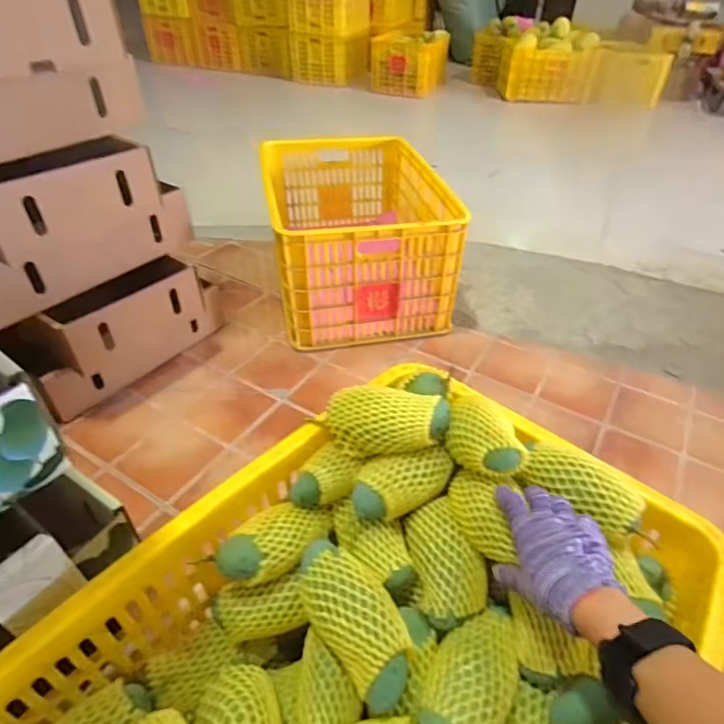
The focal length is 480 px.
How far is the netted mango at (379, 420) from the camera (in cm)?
53.3
